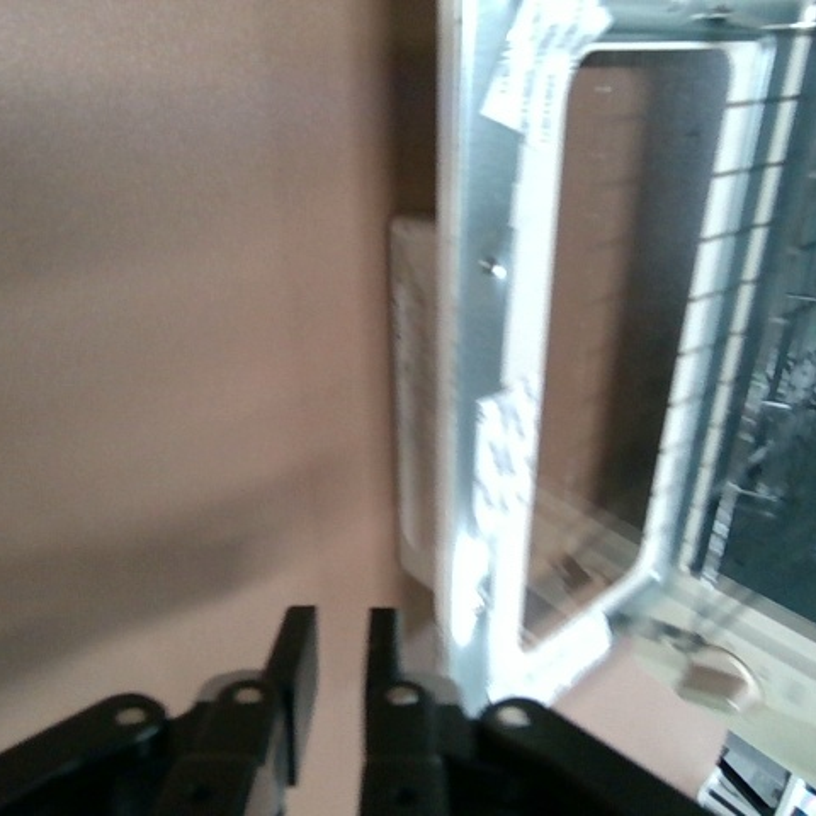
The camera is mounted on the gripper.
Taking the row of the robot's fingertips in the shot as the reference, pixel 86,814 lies below it.
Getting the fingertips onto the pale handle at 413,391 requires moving 0.6 inches to the right, 2.0 inches up and 2.8 inches forward.
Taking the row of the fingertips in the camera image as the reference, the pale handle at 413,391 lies above it.
